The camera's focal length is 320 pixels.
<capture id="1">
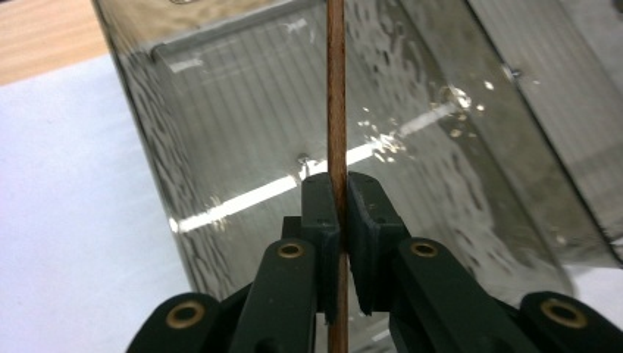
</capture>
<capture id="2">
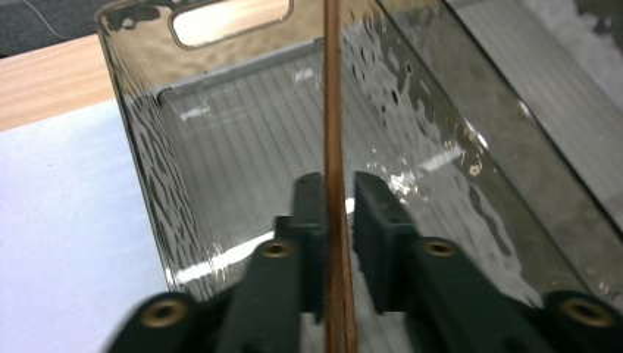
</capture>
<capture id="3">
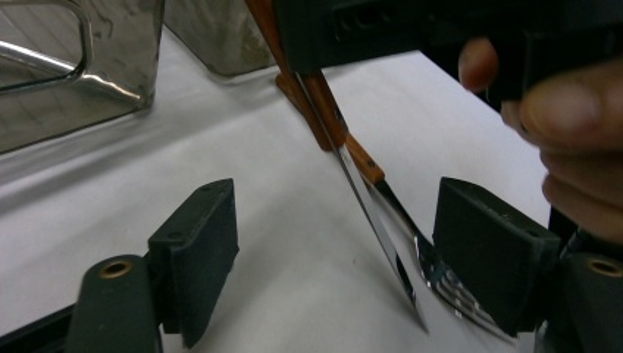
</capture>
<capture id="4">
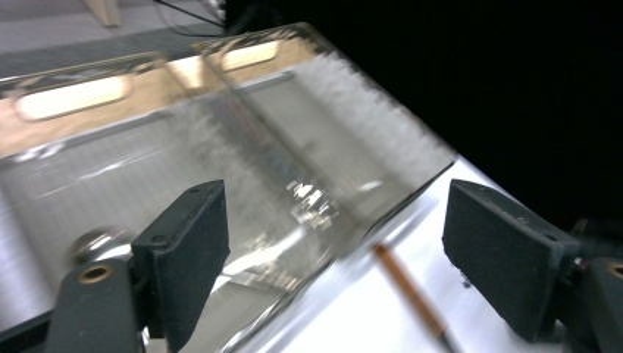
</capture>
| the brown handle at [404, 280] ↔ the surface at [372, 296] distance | 3.7 centimetres |
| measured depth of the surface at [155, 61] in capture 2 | 22.3 centimetres |
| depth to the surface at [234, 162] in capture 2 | 22.6 centimetres |
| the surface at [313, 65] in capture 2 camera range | 26.0 centimetres |
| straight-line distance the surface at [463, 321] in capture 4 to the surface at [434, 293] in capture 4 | 3.6 centimetres |
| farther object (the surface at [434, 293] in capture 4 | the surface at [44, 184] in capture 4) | the surface at [434, 293] in capture 4 |
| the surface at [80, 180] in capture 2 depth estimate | 21.9 centimetres |
